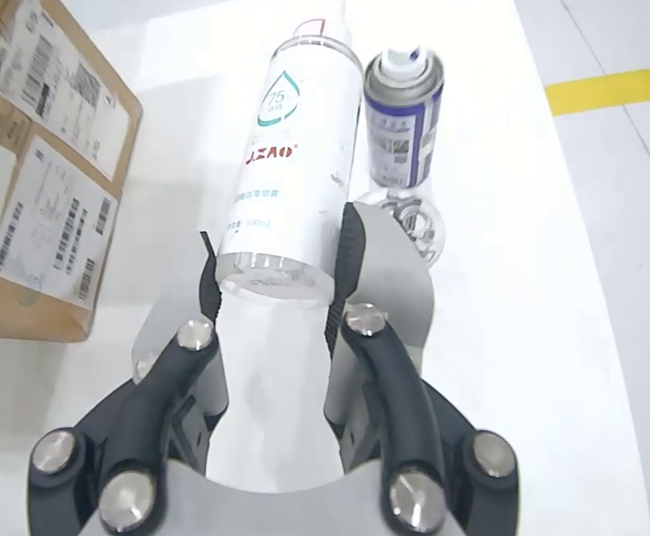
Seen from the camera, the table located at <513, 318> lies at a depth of 25.5 cm.
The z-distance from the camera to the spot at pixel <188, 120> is 35.2 cm.
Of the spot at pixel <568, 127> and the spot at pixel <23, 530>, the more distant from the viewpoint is the spot at pixel <568, 127>.
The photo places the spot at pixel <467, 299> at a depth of 26.4 cm.
